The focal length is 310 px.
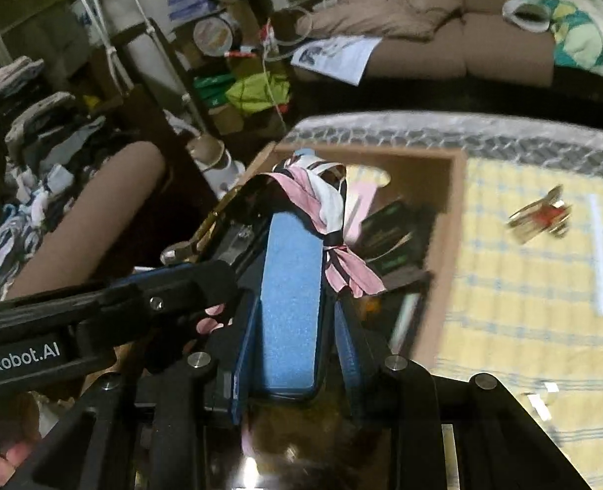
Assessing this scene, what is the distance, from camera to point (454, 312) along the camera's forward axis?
0.249m

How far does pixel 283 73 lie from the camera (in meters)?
1.068

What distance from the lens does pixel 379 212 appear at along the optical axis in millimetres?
268

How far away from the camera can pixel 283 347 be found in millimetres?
115

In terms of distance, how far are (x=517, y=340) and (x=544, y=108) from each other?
2.758 feet

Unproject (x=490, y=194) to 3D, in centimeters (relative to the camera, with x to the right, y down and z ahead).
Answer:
(22.9, -5.7, 31.4)

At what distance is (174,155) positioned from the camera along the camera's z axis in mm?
844

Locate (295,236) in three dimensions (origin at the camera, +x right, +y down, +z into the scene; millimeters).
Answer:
(-3, -4, 140)

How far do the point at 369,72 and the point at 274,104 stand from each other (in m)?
0.480

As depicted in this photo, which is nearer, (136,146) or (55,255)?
(55,255)

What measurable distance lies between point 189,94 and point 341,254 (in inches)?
47.59

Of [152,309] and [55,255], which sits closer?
[152,309]

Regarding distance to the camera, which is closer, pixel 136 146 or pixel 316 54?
pixel 136 146

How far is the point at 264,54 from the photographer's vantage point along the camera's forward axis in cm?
102.2

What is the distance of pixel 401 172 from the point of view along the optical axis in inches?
11.72

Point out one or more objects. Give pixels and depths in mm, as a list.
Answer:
- gold clip (539, 215): 262 mm
- pink striped ribbon (303, 190): 139 mm
- cardboard box (446, 250): 193 mm
- yellow checked worktop (550, 289): 222 mm
- brown sofa (451, 6): 810 mm
- blue foam block (290, 303): 122 mm

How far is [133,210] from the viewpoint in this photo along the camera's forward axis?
74.1cm

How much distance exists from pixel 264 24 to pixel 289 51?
62.4cm
